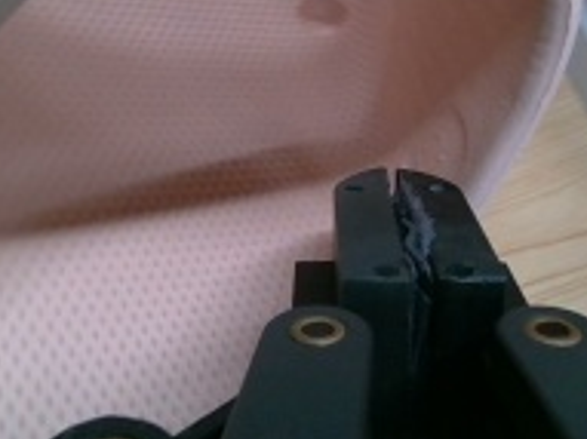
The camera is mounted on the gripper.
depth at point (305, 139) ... 14.2 cm.
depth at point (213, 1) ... 13.5 cm.
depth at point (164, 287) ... 11.4 cm.
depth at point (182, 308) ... 11.3 cm.
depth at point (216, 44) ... 13.4 cm.
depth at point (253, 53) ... 13.8 cm.
